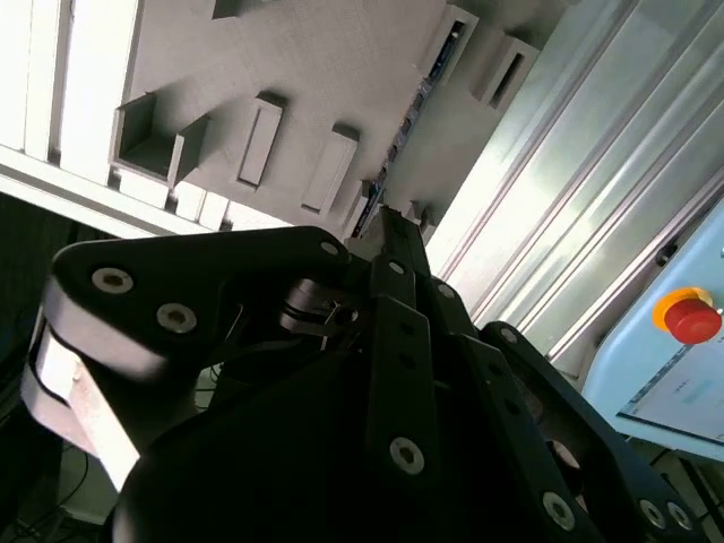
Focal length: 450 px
Quick check: width of the grey slot block located at (x=341, y=147)? Answer in a sentence. -> The physical width of the grey slot block located at (x=341, y=147) comes out to 0.7 in.
What's the depth of the grey slot block located at (x=341, y=147) in this frame? Answer in a sentence. -> The grey slot block located at (x=341, y=147) is at a depth of 10.5 in.
real length of the grey slot block located at (x=341, y=147)? Answer in a sentence. -> The estimated length of the grey slot block located at (x=341, y=147) is 2.2 in.
